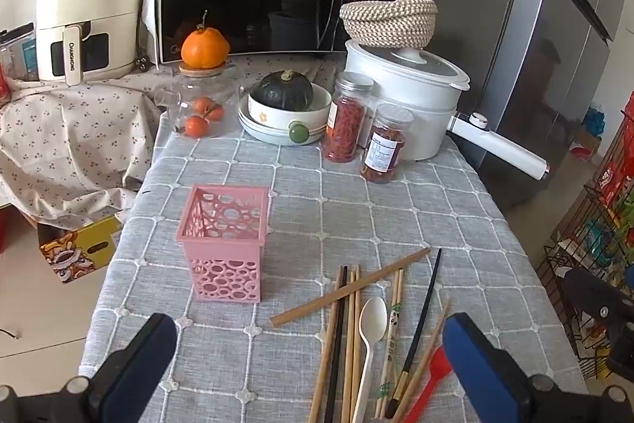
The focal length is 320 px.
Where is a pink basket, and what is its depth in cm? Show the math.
Location: (223, 226)
Endpoints: (217, 300), (224, 185)
Size in the image = sqrt((224 - 217)**2 + (300 - 185)**2) = 115 px
Real size ~ 11.8 cm
Distance = focal length * real size / size in the image = 320 * 11.8 / 115 = 32.8 cm
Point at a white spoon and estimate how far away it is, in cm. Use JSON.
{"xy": [375, 315], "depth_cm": 32.8}
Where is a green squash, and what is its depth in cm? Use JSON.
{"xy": [286, 89], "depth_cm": 50.2}
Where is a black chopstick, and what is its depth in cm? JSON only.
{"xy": [400, 385], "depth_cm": 27.0}
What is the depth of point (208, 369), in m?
0.27
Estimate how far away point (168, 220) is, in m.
0.39
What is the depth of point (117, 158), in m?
0.58
